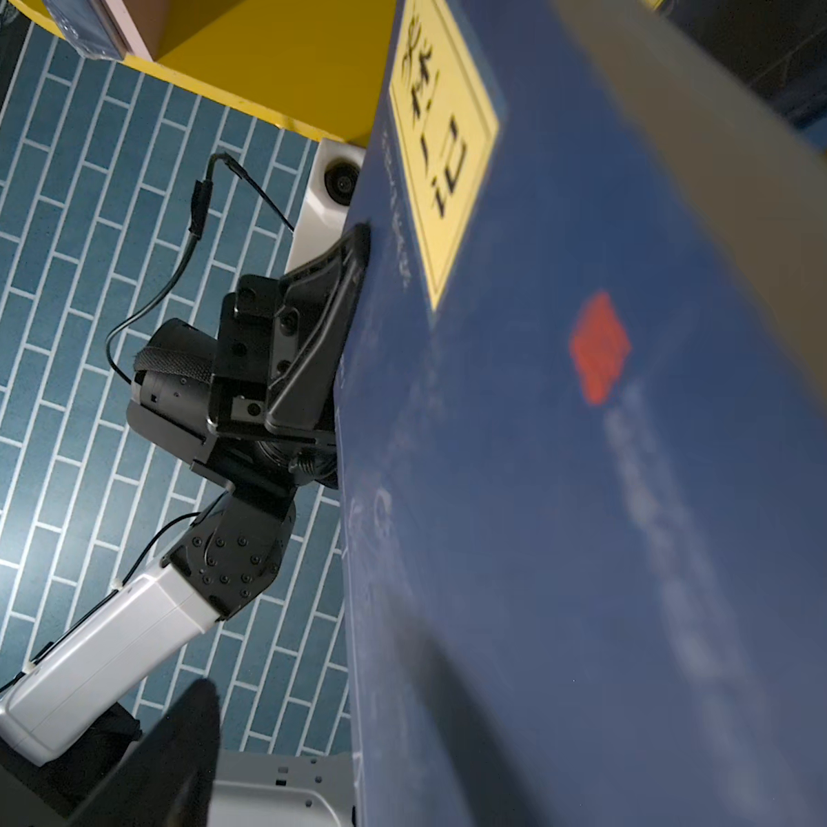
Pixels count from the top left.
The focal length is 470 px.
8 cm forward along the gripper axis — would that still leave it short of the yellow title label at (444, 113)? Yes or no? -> No.
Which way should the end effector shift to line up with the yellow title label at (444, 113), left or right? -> Right.
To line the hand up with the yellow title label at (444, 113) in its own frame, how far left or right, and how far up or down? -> Right: 1.5 cm and up: 9.8 cm.
